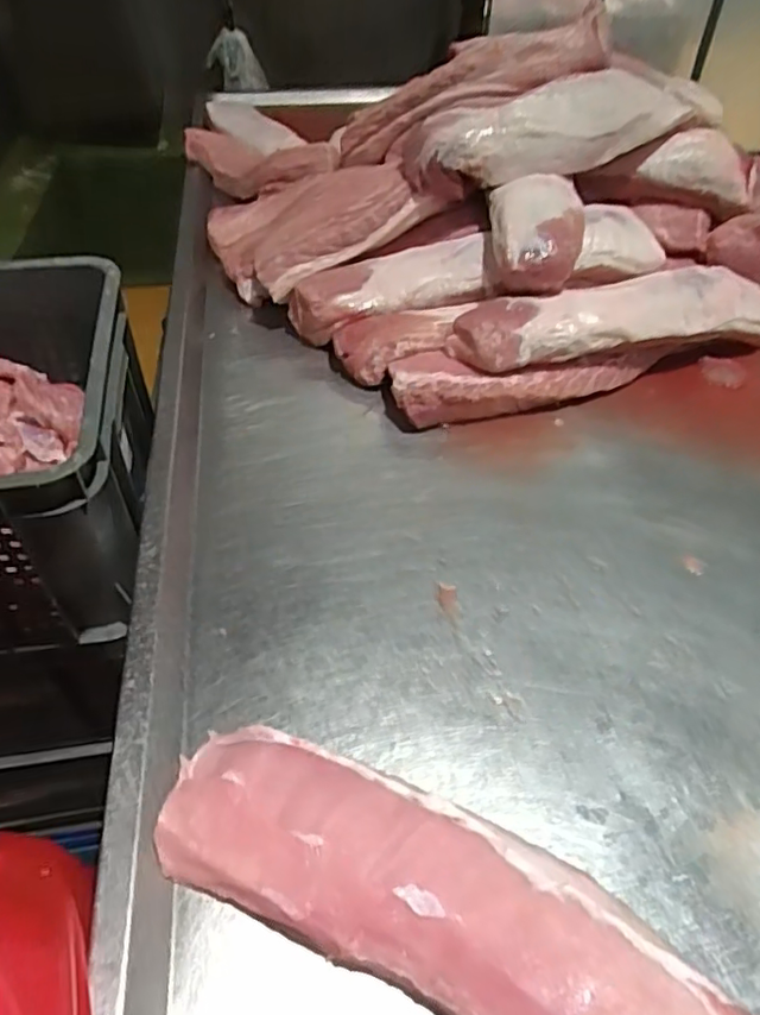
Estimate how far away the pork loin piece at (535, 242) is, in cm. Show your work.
Endpoints: (535, 174), (535, 294)
Actual size ≈ 16.1 cm
Size in the image = 294 − 174 = 120 px
Focal length ≈ 690 px
Distance = focal length × actual size ÷ size in the image = 690 × 16.1 ÷ 120 = 92.6 cm
